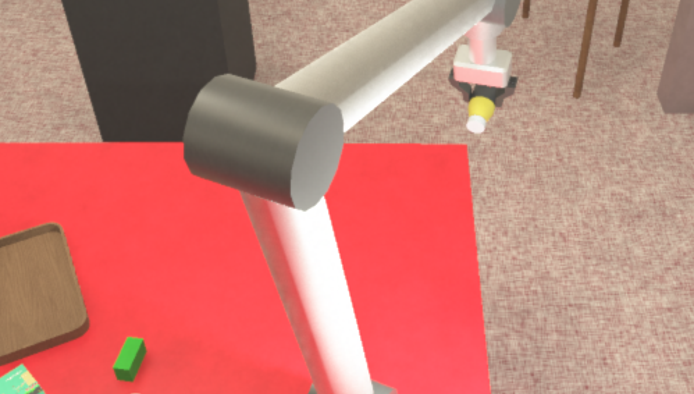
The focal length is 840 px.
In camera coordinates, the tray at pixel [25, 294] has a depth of five feet.
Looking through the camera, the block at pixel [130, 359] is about four feet away.
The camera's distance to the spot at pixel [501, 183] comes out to eight feet.
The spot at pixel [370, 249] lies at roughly five feet from the camera.
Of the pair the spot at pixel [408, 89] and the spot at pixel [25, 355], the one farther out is the spot at pixel [408, 89].
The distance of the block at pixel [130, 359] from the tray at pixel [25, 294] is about one foot.
